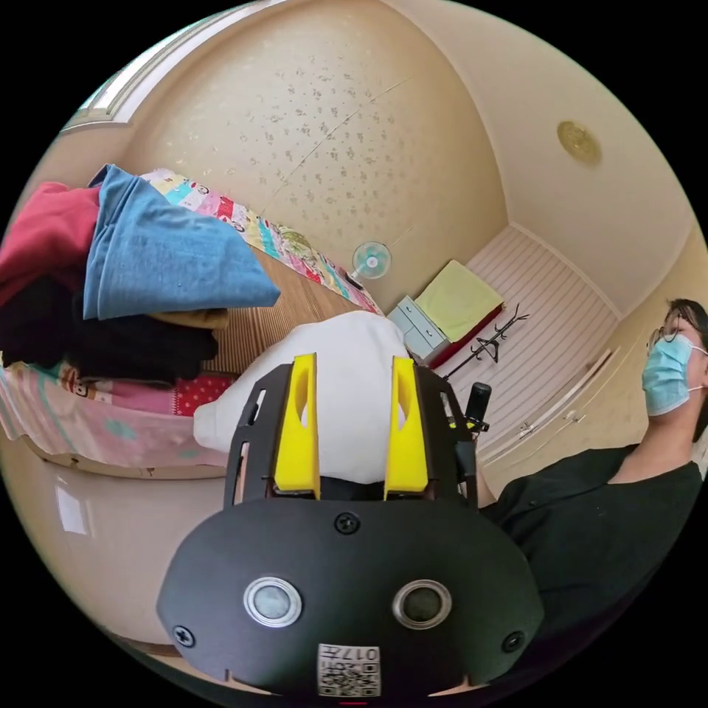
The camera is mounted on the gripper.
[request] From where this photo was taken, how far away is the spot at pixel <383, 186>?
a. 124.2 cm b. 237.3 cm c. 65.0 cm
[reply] b. 237.3 cm
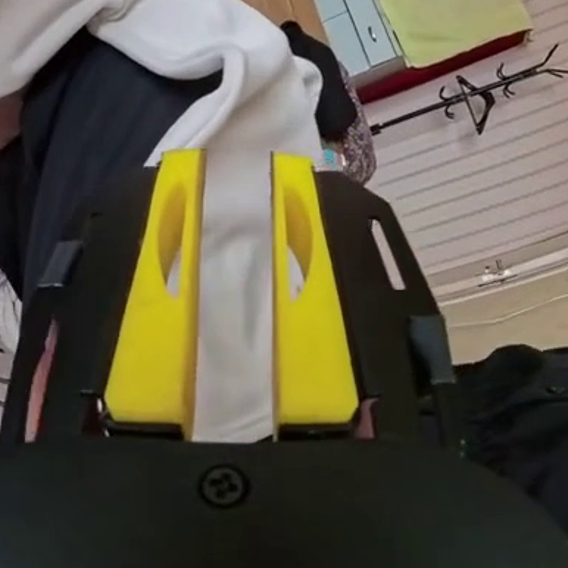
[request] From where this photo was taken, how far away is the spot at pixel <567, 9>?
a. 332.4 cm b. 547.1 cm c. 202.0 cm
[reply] a. 332.4 cm
